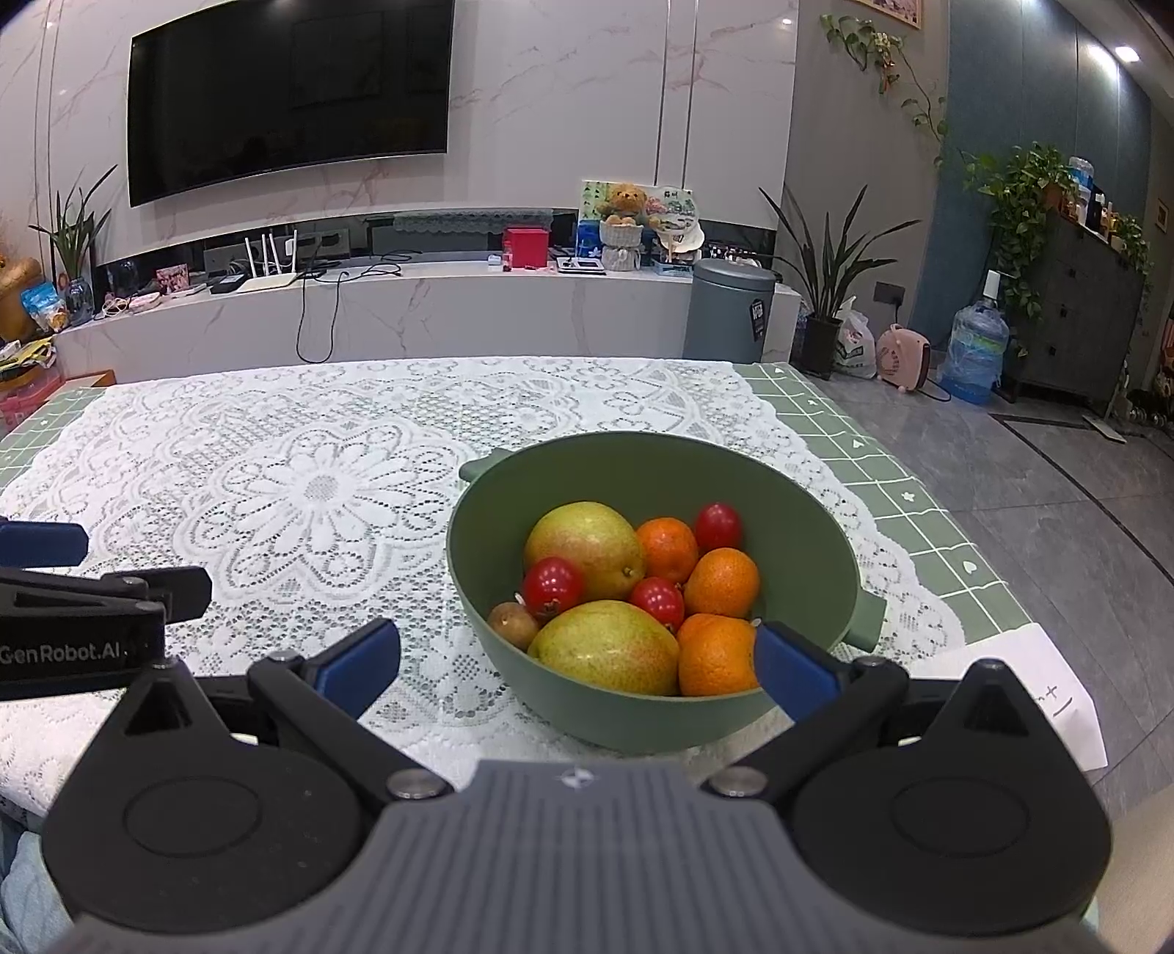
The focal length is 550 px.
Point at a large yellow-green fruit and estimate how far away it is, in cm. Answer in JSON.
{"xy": [588, 534], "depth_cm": 28.6}
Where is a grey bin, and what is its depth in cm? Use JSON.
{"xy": [731, 296], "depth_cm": 144.5}
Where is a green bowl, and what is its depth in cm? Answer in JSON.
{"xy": [646, 475], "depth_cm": 33.7}
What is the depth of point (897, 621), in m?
0.319
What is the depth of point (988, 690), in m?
0.067
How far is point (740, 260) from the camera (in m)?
1.690
